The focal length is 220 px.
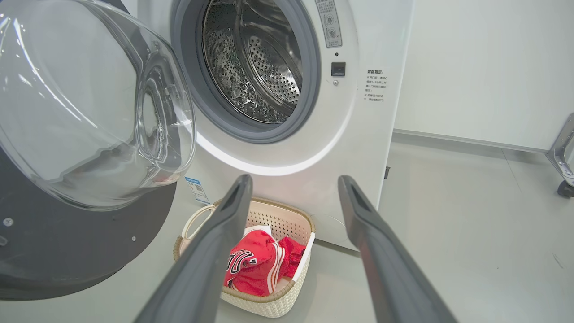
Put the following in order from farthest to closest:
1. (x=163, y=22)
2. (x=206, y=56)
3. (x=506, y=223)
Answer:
(x=506, y=223), (x=206, y=56), (x=163, y=22)

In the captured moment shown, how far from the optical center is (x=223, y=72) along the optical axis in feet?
2.160

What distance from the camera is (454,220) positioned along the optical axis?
0.606m

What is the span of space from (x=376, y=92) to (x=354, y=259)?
411 millimetres

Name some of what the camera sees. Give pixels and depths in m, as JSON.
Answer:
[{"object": "washer", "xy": [359, 147], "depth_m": 0.366}]

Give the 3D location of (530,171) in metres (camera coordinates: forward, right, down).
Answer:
(0.741, 0.881, 0.040)

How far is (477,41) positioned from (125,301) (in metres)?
1.194

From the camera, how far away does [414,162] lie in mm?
844

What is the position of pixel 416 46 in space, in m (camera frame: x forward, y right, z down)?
(0.721, 0.441, -0.380)

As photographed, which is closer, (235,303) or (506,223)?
(235,303)

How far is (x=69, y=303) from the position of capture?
1.657ft

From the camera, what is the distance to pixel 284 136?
17.22 inches

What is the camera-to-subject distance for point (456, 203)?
0.660 m

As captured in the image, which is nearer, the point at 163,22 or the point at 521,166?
the point at 163,22

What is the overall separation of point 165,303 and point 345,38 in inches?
13.31

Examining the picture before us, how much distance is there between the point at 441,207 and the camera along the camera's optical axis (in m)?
0.654

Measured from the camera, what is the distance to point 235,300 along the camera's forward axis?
0.402m

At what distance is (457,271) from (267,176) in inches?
19.32
